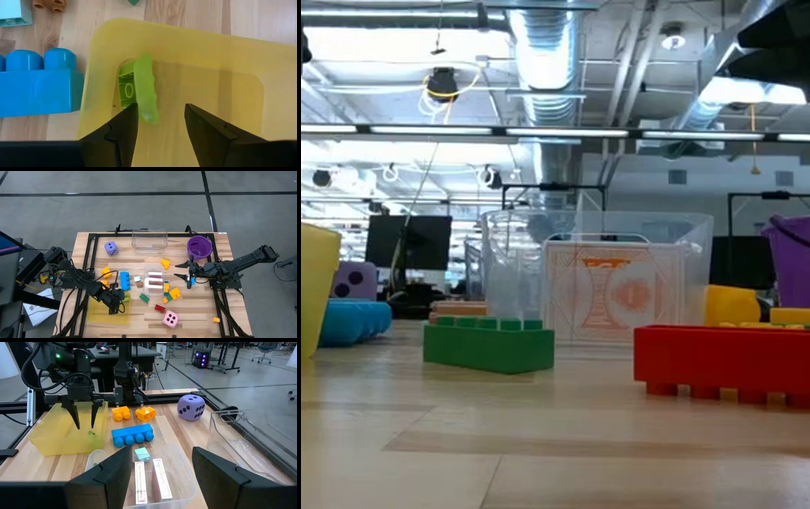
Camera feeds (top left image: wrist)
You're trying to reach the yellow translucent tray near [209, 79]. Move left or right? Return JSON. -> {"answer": "right"}
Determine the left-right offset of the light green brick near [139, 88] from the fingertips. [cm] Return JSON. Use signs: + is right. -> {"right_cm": -1.8}
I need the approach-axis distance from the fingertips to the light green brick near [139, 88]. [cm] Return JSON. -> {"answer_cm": 0.8}
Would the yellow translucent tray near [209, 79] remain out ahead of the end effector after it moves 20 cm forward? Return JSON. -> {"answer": false}
